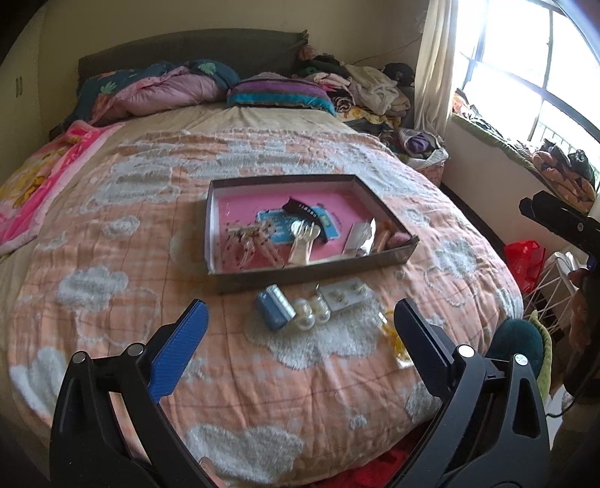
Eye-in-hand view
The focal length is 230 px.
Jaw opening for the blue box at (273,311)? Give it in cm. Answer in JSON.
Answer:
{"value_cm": 3.2}
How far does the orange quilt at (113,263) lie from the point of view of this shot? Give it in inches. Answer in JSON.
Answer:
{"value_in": 10.4}
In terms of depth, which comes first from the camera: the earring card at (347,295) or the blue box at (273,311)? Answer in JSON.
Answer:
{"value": "blue box"}
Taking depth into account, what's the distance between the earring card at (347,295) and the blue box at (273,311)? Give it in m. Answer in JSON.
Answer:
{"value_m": 0.105}
